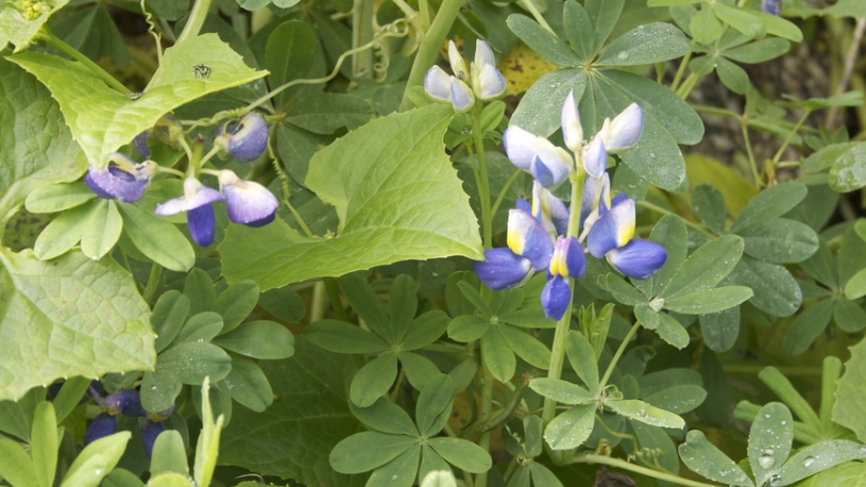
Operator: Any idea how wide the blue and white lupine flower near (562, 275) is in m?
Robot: 0.011
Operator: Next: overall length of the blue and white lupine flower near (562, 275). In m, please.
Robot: 0.025
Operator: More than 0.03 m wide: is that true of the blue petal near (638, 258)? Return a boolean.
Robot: False
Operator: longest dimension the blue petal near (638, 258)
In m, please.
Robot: 0.019
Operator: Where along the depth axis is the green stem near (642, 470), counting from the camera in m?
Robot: 0.467
